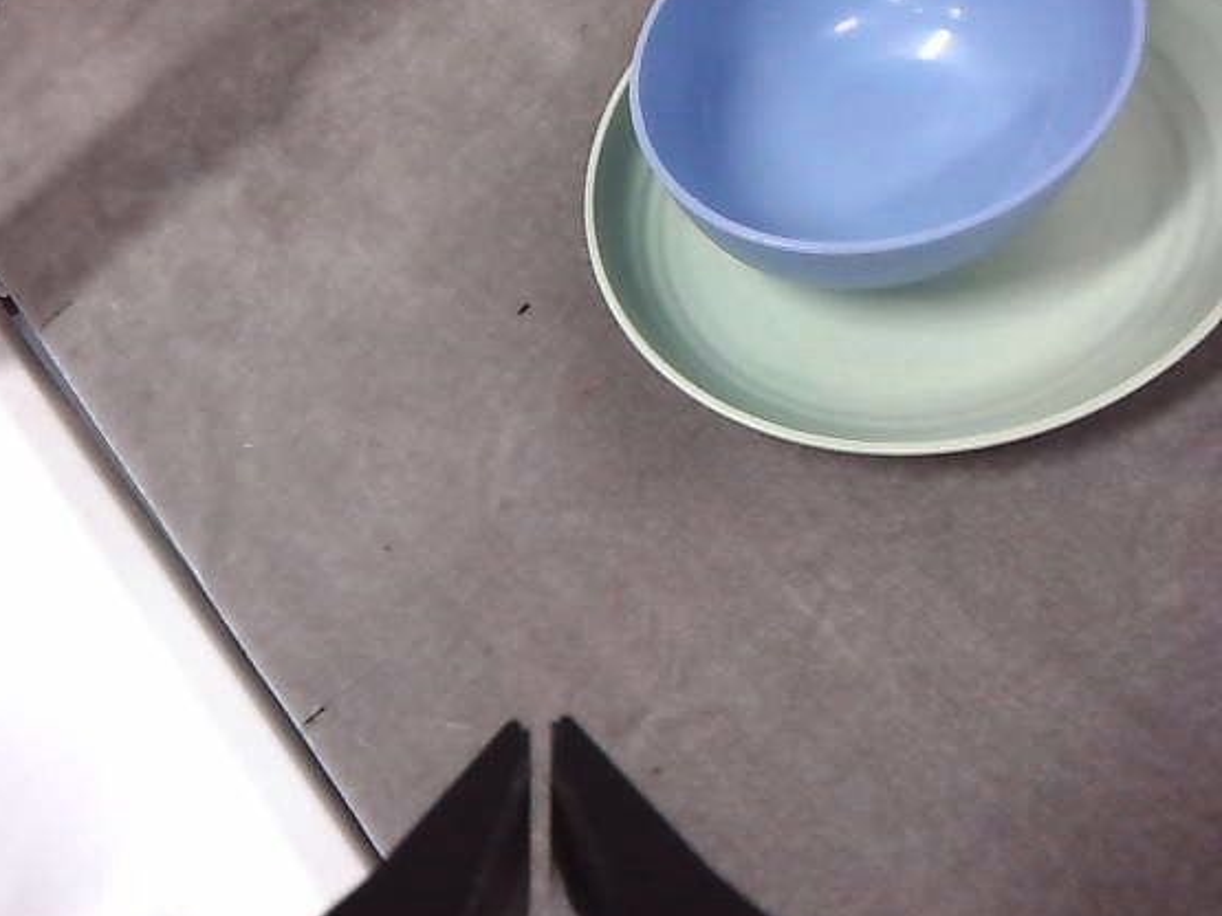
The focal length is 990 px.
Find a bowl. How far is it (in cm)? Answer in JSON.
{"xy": [886, 126], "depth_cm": 31.9}
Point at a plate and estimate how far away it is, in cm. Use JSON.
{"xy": [848, 364], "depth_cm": 31.1}
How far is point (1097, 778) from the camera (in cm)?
25.5
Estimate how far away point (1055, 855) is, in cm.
25.2
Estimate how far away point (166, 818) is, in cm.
33.2
